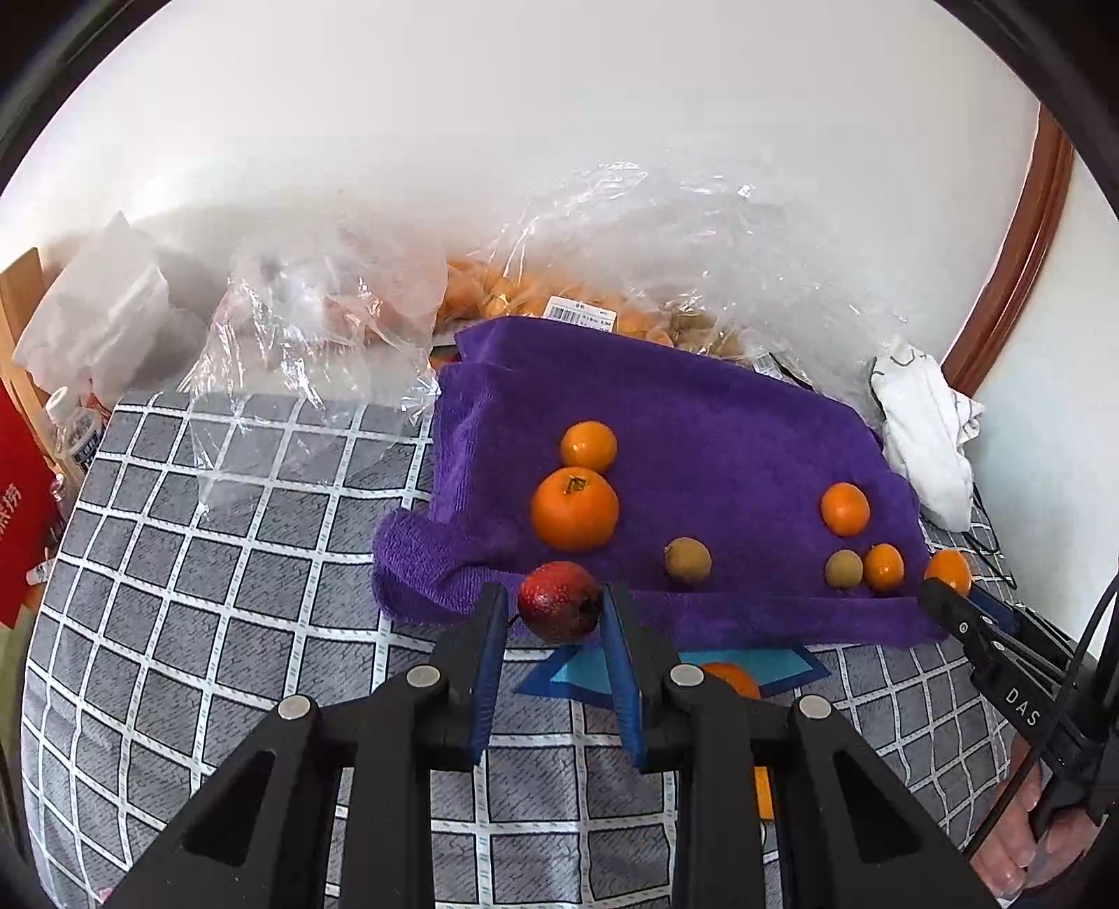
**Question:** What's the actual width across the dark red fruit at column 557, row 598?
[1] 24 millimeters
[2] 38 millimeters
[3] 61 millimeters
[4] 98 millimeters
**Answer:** 1

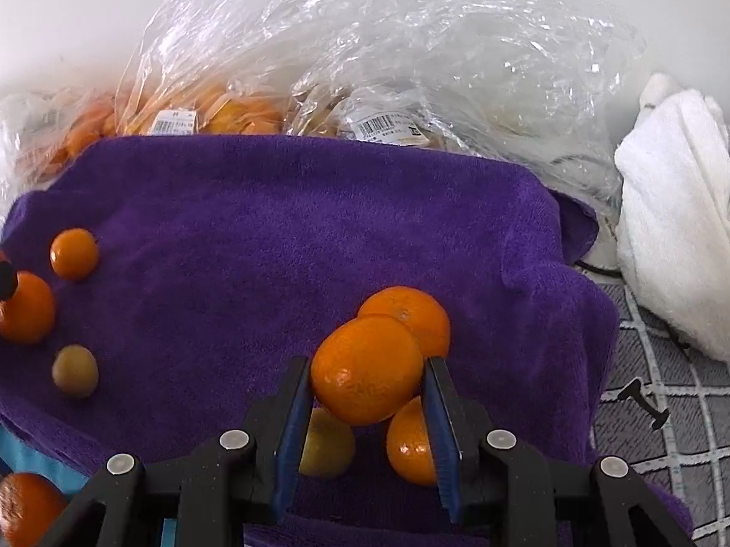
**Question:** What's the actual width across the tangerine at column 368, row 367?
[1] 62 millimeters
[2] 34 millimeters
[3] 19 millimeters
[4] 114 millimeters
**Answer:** 2

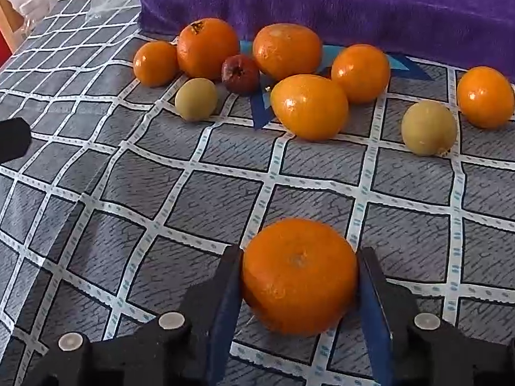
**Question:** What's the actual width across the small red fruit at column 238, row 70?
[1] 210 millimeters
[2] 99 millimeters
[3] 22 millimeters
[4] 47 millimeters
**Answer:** 3

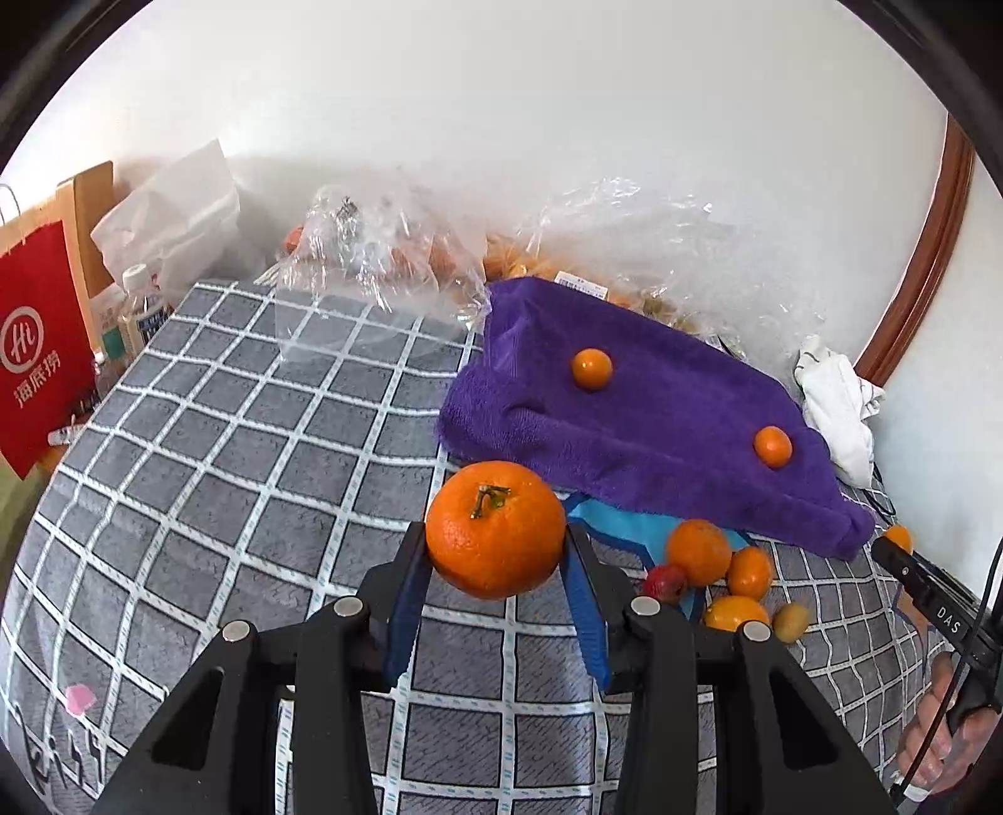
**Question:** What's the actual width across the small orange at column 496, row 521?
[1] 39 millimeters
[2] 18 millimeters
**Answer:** 1

